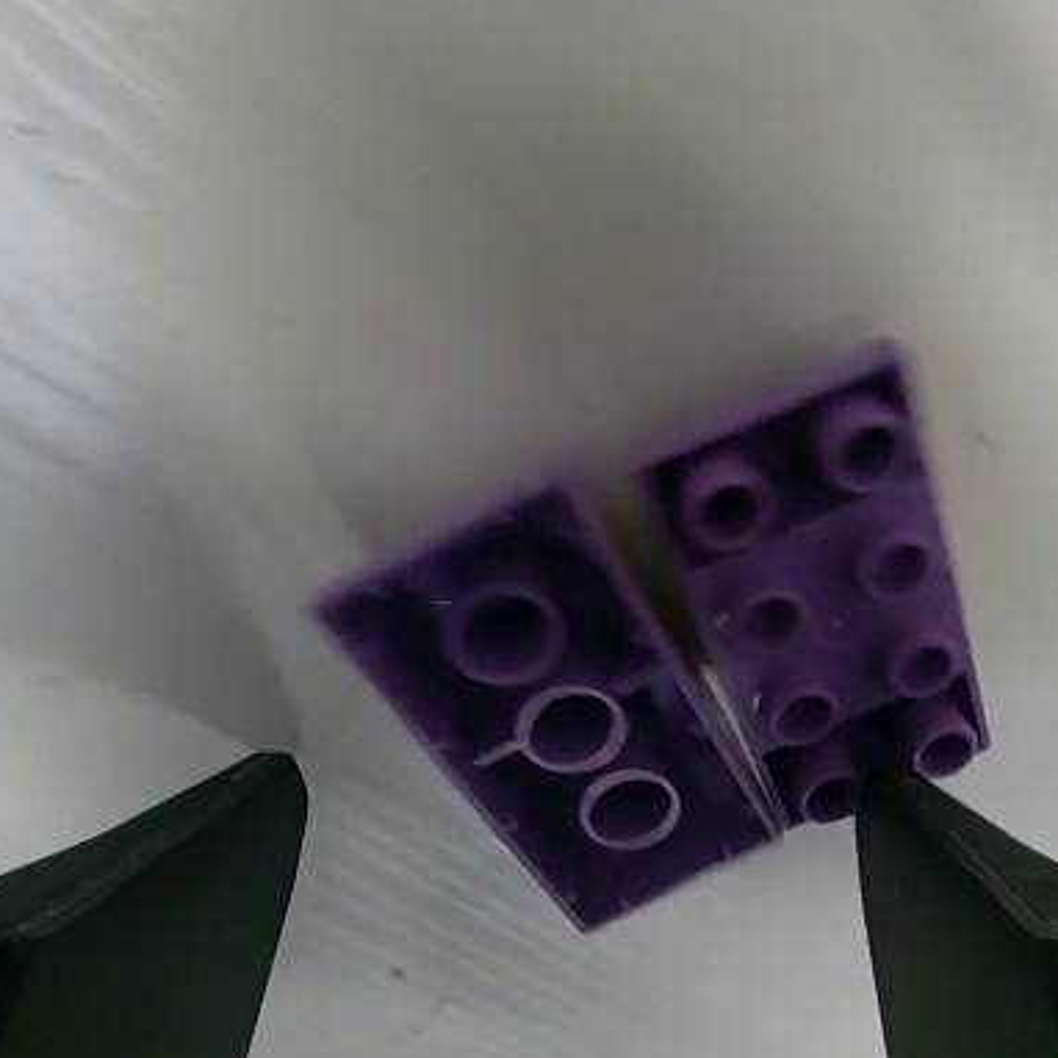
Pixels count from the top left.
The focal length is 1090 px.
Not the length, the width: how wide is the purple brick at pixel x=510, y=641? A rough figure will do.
3 centimeters wide.
